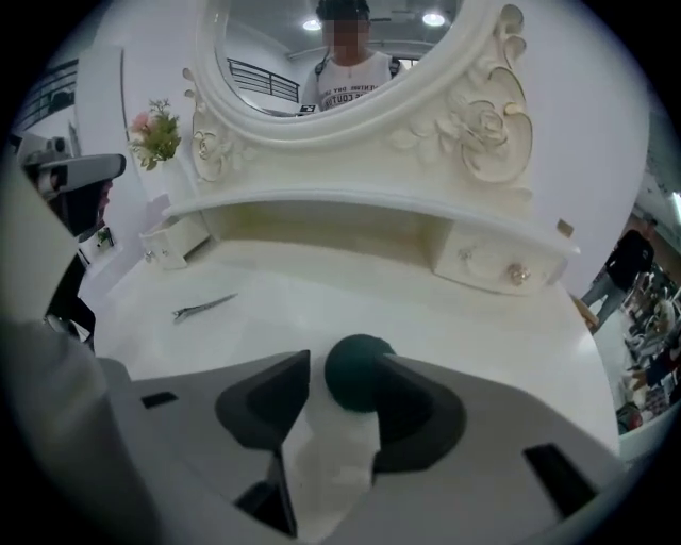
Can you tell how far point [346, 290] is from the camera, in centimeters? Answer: 17 cm
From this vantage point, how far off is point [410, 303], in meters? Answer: 0.15 m
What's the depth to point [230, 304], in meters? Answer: 0.16 m
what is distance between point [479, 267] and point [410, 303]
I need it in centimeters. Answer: 9 cm
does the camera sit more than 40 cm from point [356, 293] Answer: no
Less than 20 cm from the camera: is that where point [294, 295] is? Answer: yes
